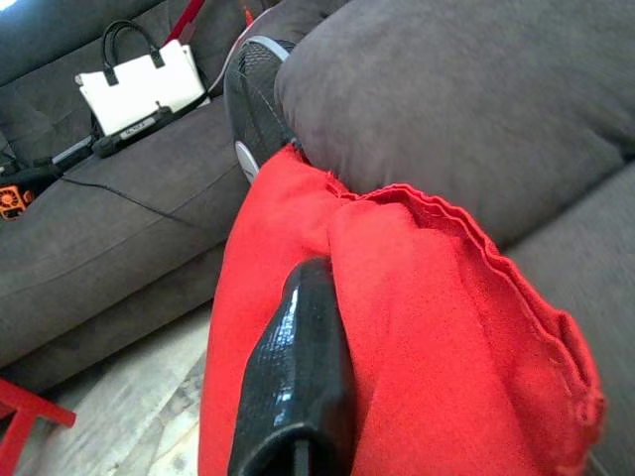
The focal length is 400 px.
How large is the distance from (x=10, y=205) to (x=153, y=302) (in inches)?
19.01

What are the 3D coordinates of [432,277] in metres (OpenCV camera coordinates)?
(0.020, 0.008, 0.071)

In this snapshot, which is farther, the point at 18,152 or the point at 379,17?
the point at 18,152

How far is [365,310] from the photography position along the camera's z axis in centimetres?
6.7

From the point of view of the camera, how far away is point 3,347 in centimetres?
84.8

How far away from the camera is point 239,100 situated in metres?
0.605

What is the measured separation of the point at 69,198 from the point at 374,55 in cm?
81.9

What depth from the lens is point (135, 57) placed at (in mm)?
1117

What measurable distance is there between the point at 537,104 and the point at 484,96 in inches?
1.14

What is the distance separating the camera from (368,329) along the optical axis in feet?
0.211

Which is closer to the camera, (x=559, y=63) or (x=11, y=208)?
(x=559, y=63)

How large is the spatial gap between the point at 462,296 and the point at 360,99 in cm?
21.7

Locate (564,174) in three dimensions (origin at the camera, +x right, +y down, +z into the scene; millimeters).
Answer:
(143, -34, 232)

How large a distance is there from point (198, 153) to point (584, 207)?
721 mm

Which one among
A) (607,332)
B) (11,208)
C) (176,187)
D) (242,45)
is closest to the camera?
(607,332)

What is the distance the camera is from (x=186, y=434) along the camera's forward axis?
0.785 metres

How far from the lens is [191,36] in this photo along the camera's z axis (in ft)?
3.570

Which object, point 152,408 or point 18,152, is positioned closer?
point 152,408

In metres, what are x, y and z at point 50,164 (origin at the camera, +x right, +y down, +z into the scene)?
(-0.714, -0.181, 1.065)

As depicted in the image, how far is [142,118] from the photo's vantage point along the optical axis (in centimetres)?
95.0

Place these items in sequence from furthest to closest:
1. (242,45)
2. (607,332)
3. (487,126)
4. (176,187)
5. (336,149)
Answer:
1. (176,187)
2. (242,45)
3. (336,149)
4. (487,126)
5. (607,332)

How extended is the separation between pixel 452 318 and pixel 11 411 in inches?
46.37

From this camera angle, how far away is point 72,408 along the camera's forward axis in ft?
3.234
